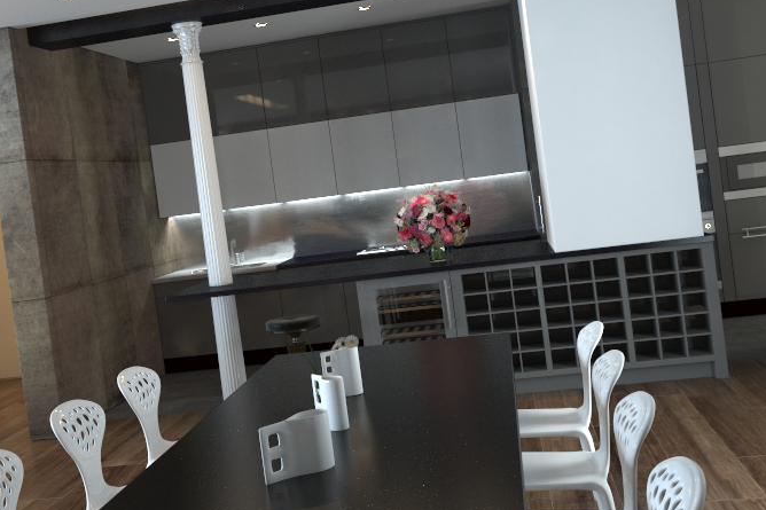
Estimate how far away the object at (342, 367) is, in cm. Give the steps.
Endpoints: (341, 337), (346, 395)
Actual size ≈ 23.2 cm
Size in the image = √((346 - 341)² + (395 - 337)²) = 58 px
Focal length ≈ 1020 px
Distance = focal length · actual size / size in the image = 1020 · 23.2 / 58 = 408.0 cm
